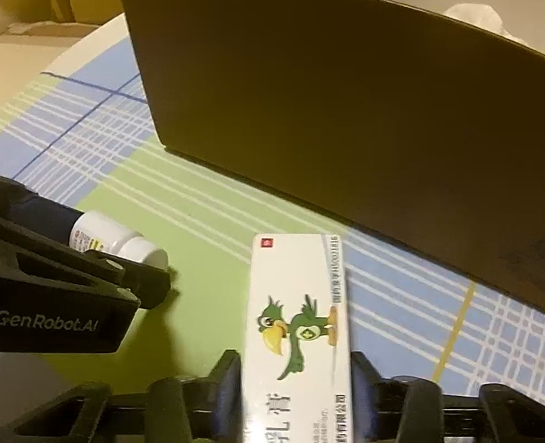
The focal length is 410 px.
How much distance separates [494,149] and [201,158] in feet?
0.53

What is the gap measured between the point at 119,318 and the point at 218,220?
0.367ft

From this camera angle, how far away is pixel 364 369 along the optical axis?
113 millimetres

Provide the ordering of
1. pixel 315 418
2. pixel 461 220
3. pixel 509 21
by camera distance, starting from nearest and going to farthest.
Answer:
pixel 315 418, pixel 461 220, pixel 509 21

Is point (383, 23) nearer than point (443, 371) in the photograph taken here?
Yes

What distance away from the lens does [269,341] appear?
0.431 feet

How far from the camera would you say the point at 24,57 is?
1.03 metres

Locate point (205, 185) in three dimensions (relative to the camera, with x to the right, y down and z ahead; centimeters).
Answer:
(-3.8, -2.1, 23.5)

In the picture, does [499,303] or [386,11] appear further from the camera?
[499,303]

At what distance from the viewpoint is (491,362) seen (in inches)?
6.29

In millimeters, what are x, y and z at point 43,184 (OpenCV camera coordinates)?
(-154, -28, 248)

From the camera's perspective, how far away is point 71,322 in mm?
94

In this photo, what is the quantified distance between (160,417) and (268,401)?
0.05 meters

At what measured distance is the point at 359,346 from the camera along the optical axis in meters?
0.17

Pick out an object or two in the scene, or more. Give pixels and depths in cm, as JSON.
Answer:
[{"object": "white bottle", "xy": [110, 240], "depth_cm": 18.0}, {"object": "green parrot", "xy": [297, 322], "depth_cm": 13.5}, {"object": "checked tablecloth", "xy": [517, 322], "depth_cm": 17.1}, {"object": "brown box", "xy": [406, 144], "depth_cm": 15.5}]

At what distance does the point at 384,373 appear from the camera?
0.16m

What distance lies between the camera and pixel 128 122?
28.0 cm

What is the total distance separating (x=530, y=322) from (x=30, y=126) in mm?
371
